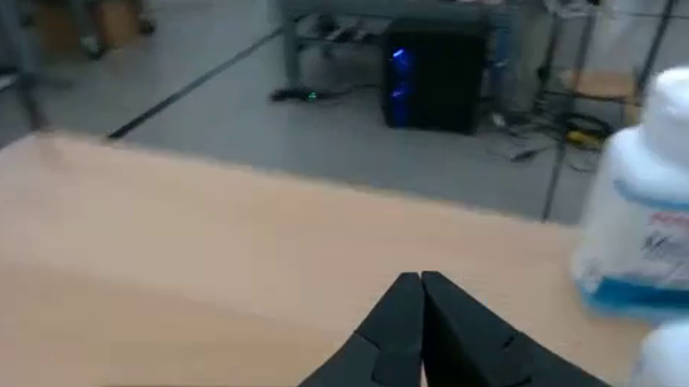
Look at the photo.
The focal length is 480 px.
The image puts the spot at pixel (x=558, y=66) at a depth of 9 ft.
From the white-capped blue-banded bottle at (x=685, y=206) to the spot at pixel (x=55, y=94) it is 10 ft.
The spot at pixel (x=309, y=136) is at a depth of 8 ft.
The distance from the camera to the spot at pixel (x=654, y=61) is 9 ft.
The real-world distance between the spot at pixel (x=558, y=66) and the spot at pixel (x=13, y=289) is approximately 10 ft.
